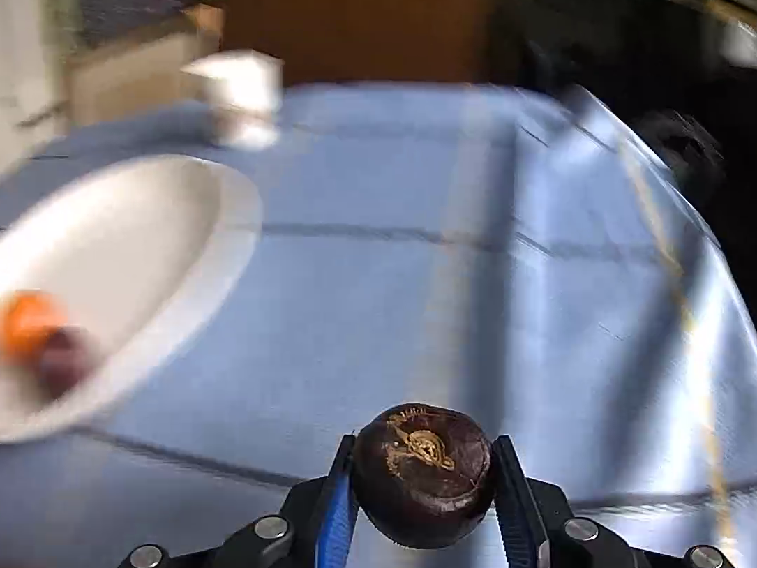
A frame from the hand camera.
How wide must the gripper open to fit around the dark wrinkled fruit at (423, 482) in centimeters? Just the number.
=> 3.5
Compute the depth of the dark wrinkled fruit at (423, 482) in camera coordinates. In centimeters, please. Just the number.
=> 10.0
